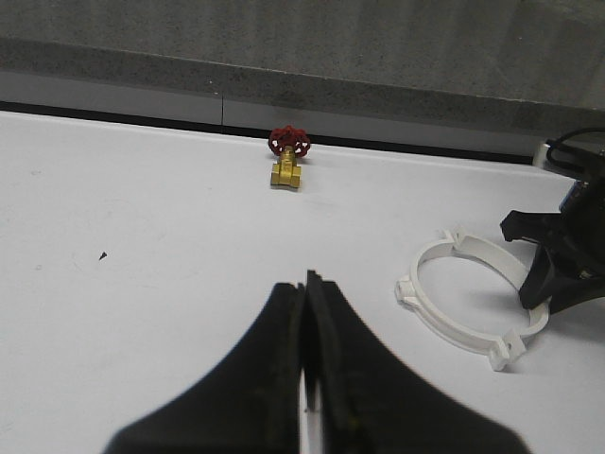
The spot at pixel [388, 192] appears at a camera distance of 55.5 centimetres.
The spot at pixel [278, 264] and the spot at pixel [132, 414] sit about 17.8 centimetres from each other.
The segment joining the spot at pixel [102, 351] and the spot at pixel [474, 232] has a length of 38.8 centimetres.
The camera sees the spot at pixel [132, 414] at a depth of 32.0 centimetres.
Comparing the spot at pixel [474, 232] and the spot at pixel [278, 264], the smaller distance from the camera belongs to the spot at pixel [278, 264].
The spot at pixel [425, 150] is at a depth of 63.5 centimetres.
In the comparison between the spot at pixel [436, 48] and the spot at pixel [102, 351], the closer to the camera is the spot at pixel [102, 351].
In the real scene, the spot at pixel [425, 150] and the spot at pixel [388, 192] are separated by 11.9 centimetres, point to point.
